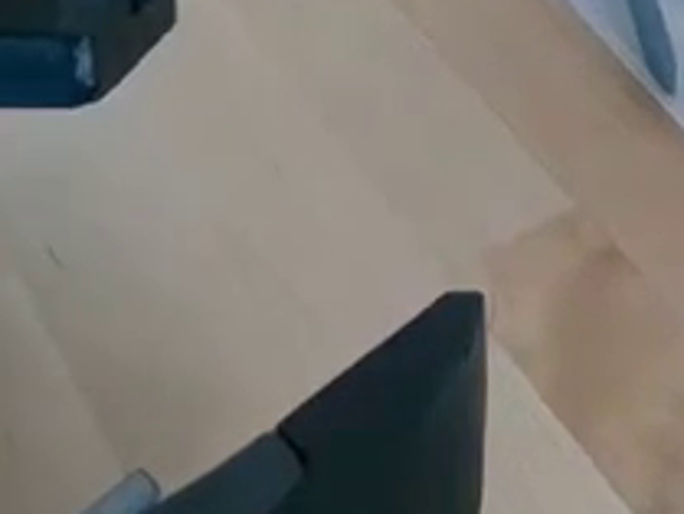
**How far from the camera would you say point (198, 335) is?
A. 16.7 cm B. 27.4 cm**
B

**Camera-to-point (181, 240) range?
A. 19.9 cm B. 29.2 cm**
B

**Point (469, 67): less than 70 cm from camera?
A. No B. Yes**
B

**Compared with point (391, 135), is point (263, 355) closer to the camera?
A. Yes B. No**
A

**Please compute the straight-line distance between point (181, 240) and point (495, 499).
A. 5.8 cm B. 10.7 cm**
B

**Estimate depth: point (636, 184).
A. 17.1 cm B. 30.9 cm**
B

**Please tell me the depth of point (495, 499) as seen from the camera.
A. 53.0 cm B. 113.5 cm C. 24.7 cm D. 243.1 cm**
C

